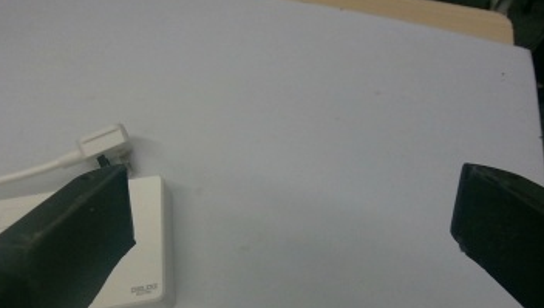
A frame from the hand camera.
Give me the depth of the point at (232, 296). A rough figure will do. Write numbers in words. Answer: eight inches
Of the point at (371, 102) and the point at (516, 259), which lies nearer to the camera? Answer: the point at (516, 259)
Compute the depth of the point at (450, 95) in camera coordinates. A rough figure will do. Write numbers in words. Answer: thirteen inches
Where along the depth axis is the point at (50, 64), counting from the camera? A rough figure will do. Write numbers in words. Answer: fourteen inches
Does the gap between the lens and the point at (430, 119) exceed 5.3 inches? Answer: yes
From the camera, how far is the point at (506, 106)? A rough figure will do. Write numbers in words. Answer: thirteen inches
